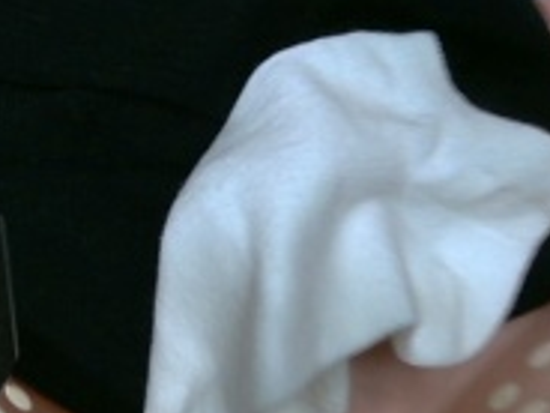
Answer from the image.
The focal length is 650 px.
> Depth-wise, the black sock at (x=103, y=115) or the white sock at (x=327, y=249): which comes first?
the white sock
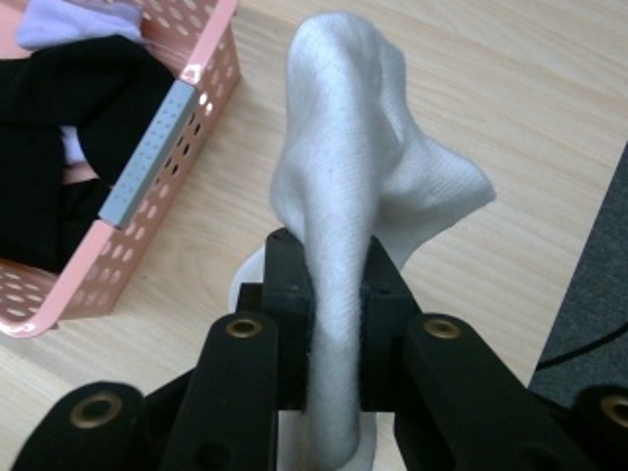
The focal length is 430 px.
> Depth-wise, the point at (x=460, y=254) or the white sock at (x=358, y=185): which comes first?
the white sock at (x=358, y=185)
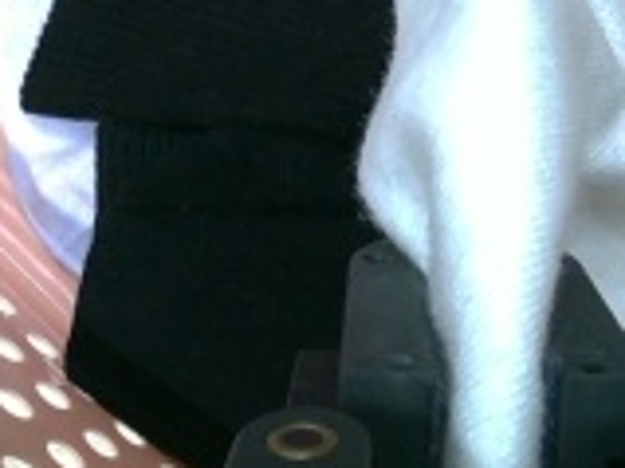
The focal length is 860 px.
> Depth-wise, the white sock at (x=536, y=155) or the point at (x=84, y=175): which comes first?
the white sock at (x=536, y=155)
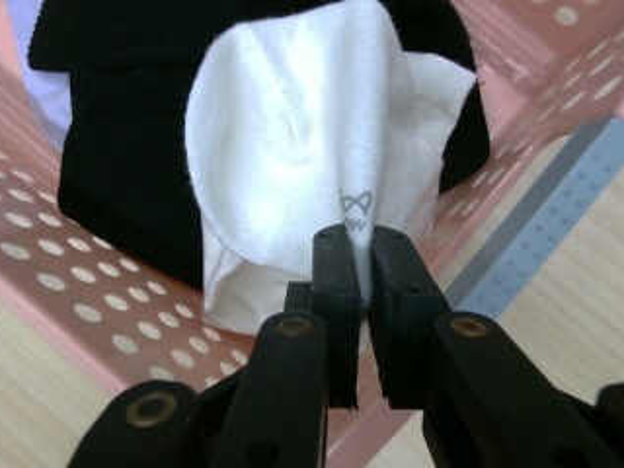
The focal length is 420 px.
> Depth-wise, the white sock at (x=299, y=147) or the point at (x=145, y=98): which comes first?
the white sock at (x=299, y=147)
